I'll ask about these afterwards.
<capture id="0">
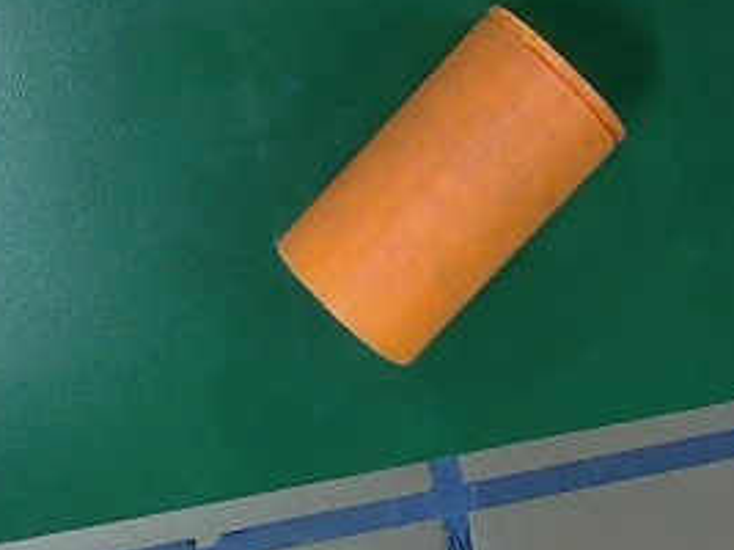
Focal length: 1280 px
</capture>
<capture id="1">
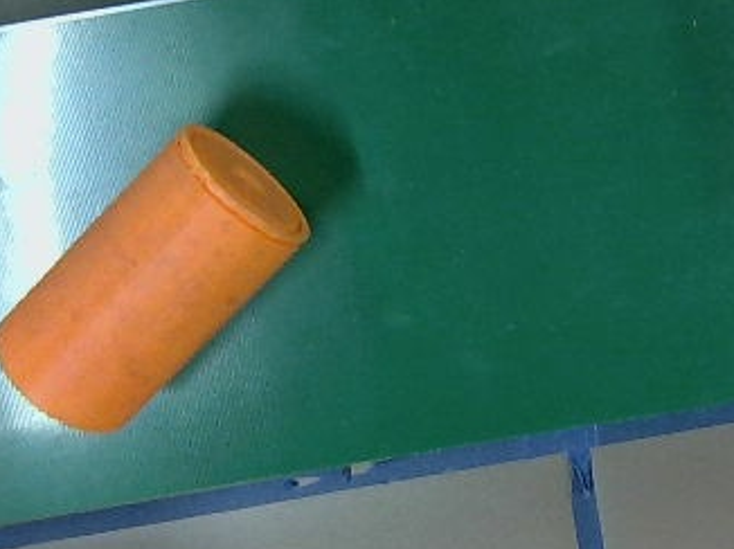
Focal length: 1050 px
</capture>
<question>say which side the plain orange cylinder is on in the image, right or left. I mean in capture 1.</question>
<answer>Left</answer>
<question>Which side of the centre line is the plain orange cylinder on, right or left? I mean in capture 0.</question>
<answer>Right</answer>
